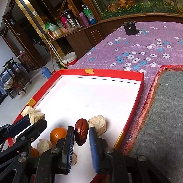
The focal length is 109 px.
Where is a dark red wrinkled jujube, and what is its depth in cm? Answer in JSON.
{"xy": [81, 134], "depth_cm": 11.3}
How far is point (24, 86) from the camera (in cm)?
297.9
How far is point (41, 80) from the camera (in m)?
2.678
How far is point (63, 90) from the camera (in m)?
0.292
